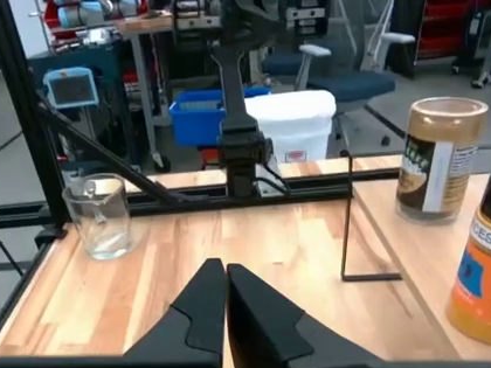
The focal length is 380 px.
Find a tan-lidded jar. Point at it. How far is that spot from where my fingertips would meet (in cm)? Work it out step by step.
Where the fingertips would meet: at (227, 278), depth ≈ 10.9 cm
Tan-lidded jar: at (447, 118), depth ≈ 32.3 cm
Ahead = object depth - fingertip depth = 32.3 - 10.9 = 21.4 cm
Right of the fingertips ≈ 21.0 cm
Down from the fingertips ≈ -10.0 cm
Distance = sqrt(ahead^2 + right^2 + down^2) = sqrt(21.4^2 + 21.0^2 + (-10.0)^2) = 31.6 cm
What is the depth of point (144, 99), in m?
2.660
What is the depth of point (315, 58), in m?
2.627
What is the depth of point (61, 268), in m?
0.640
